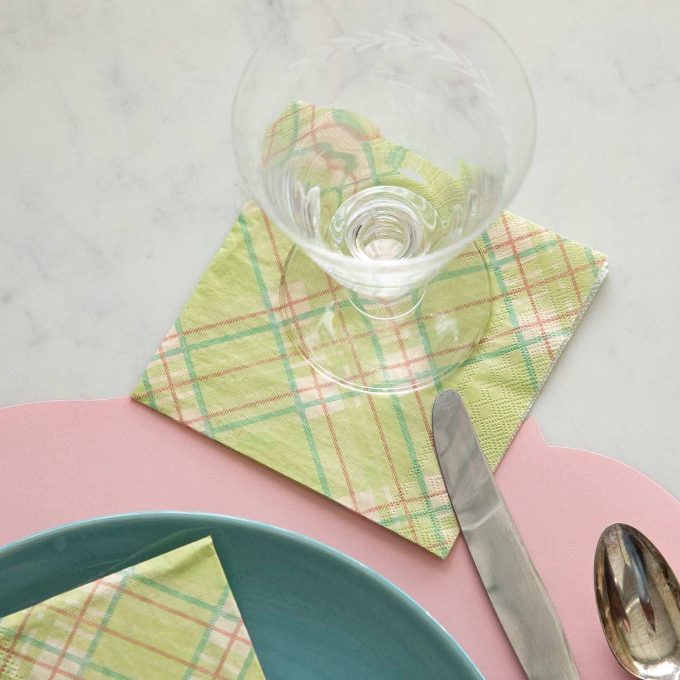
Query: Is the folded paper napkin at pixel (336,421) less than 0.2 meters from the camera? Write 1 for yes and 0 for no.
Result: 0
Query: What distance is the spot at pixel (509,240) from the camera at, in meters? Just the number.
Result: 0.402
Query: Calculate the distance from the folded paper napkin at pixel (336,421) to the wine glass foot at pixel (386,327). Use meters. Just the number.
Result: 0.038
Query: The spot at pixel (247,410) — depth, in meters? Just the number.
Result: 0.398
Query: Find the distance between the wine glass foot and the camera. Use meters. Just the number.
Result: 0.401
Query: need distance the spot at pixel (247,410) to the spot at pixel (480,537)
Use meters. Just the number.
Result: 0.093
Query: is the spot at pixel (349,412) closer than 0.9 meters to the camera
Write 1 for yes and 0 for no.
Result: 1
